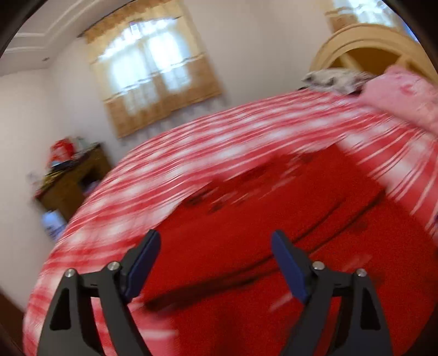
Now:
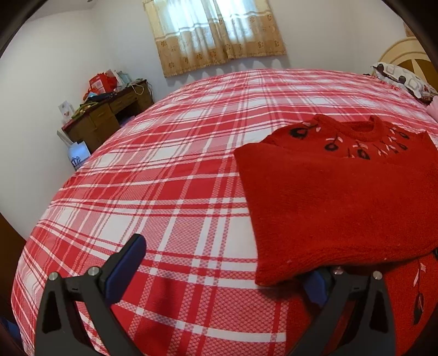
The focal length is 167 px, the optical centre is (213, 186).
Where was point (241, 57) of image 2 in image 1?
[181, 107]
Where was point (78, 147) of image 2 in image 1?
[52, 215]
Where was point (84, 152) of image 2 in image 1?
[57, 220]
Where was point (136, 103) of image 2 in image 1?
[94, 169]
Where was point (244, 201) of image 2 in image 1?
hidden
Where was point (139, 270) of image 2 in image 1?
hidden
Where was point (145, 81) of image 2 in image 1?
[99, 145]
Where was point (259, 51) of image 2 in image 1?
[197, 97]
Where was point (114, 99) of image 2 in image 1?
[74, 167]
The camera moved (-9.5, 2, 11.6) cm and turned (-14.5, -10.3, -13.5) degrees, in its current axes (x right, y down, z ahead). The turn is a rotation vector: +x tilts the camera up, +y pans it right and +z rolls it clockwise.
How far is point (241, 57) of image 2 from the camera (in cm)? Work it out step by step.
In image 1: (181, 107)
Lens distortion: too large to triangulate
Depth by eye ≈ 144.1 cm
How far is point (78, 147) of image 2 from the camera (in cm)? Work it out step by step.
In image 1: (52, 215)
Lens distortion: too large to triangulate
Depth by eye ≈ 130.0 cm
